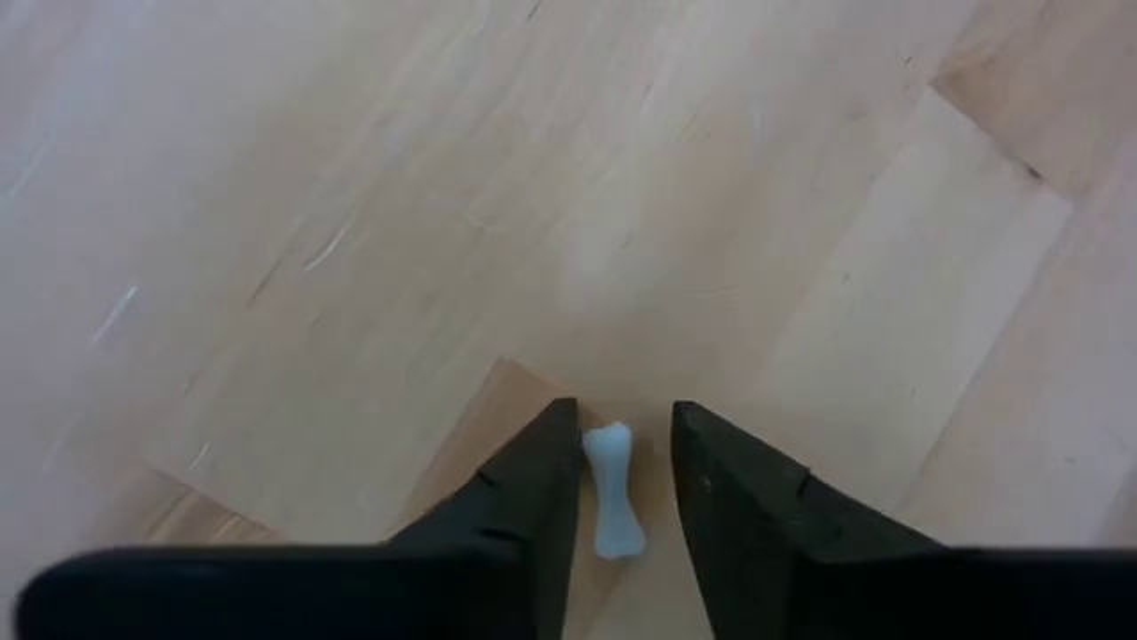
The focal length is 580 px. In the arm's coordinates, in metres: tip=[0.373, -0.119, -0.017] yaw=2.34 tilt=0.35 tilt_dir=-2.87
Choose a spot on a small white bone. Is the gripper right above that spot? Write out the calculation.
Small white bone: at (610, 493)
Where the gripper would land: (626, 425)
Offset right in the image ≈ -0.006 m
Offset up in the image ≈ -0.009 m
Image right, in the arm's axes = (cos(yaw), sin(yaw)) = (cos(2.34), sin(2.34)) = (-0.696, 0.718)
Image up, in the arm's axes = (-sin(yaw), cos(yaw)) = (-0.718, -0.696)
Move = offset right × image right + offset up × image up = -0.006 × (-0.696, 0.718) + (-0.009) × (-0.718, -0.696) = (0.011, 0.002) m
Goal = tip + move = (0.373, -0.119) + (0.011, 0.002) = (0.384, -0.117) m
Distance to move = √(0.011² + 0.002²) = 0.011 m
Lined up (within 0.02 m)? 0.011 < 0.02, so yes
